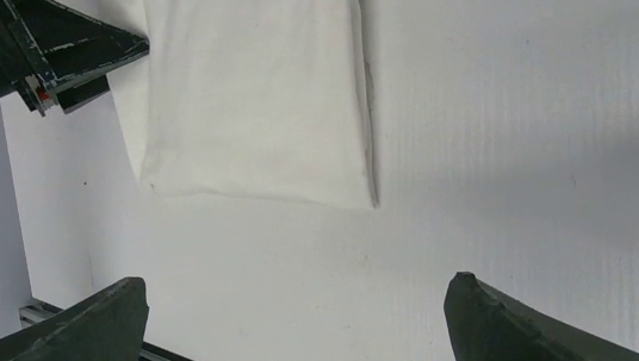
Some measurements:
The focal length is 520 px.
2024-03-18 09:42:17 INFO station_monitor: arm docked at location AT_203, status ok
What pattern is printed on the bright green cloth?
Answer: The cloth is off-white, not green, and looks plain.
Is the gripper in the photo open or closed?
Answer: It's open.
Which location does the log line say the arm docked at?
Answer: AT_203
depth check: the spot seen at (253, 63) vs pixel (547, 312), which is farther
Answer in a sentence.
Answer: Of the spot seen at (253, 63) and pixel (547, 312), the one with the larger depth is the spot seen at (253, 63).
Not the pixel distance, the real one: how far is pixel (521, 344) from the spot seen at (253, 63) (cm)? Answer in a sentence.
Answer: distance from pixel (521, 344) to the spot seen at (253, 63) is roughly 30.4cm
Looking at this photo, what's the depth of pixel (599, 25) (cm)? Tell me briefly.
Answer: Measured from the camera, pixel (599, 25) is 23.1cm away.
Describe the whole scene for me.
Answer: A folded piece of pale, off-white cloth lies on a white surface, near the top of the view. Two dark gripper fingers show at the bottom corners, and a black mechanical part reaches in at the upper left.
